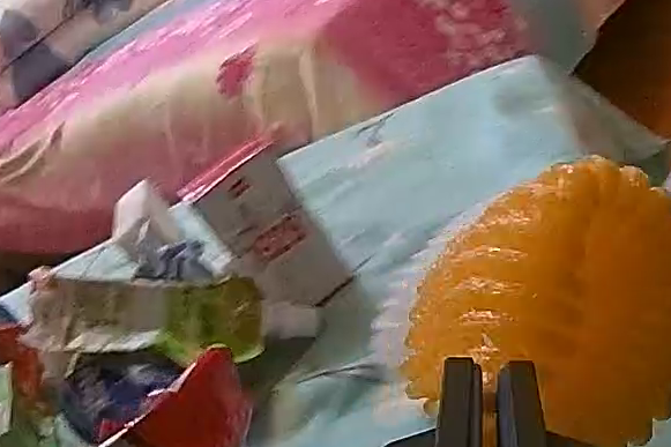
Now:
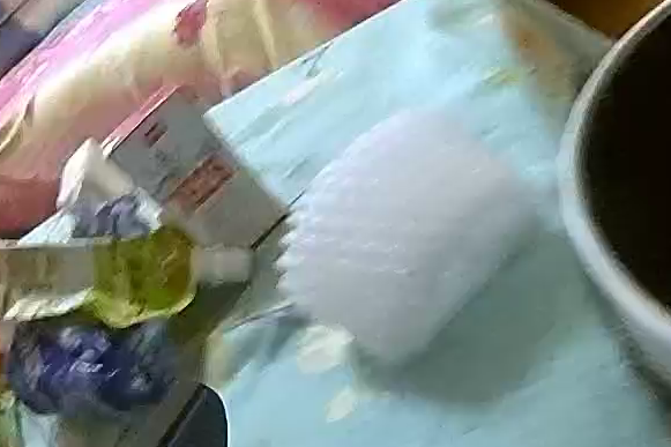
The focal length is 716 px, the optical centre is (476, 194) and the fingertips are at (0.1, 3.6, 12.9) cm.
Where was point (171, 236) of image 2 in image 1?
[242, 287]
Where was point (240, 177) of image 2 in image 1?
[314, 238]
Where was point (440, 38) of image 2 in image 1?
[507, 123]
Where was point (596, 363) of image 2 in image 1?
[665, 435]
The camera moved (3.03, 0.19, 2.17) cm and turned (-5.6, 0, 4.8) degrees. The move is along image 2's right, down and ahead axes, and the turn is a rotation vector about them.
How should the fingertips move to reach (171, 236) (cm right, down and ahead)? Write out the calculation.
Match in image 1: (242, 287)
Lens distortion: too large to triangulate
Depth by eye ≈ 28.3 cm
Right of the camera ≈ -12.9 cm
Down from the camera ≈ 1.8 cm
Offset = (right, down, depth) − fingertips = (-12.9, 1.8, 28.3) − (0.1, 3.6, 12.9) = (-13.0, -1.8, 15.4) cm
Between the fingers? no
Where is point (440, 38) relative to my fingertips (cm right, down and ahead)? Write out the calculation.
Match in image 1: (507, 123)
Lens distortion: small
Corrected for the turn = (507, 123) rotated by (5.6, 0, -4.8) degrees = (498, 49)
Shift in x = 498 − 440 = 58 px
Pixels from centre = 498 − 476 = 22 px
Depth = (focal length × move right − pixels from centre × move ahead) / shift = (716 × 3.03 − 22 × 2.17) / 58 = (2169.48 − 47.74) / 58 = 2121.74 / 58 = 36.6 cm
Right of the camera = (x − centre x) × depth / focal length = (440 − 476) × 36.6 / 716 = -1.8 cm
Down from the camera = (y − centre y) × depth / focal length = (38 − 194) × 36.6 / 716 = -8.0 cm
Offset = (right, down, depth) − fingertips = (-1.8, -8.0, 36.6) − (0.1, 3.6, 12.9) = (-1.9, -11.6, 23.7) cm
Between the fingers? no
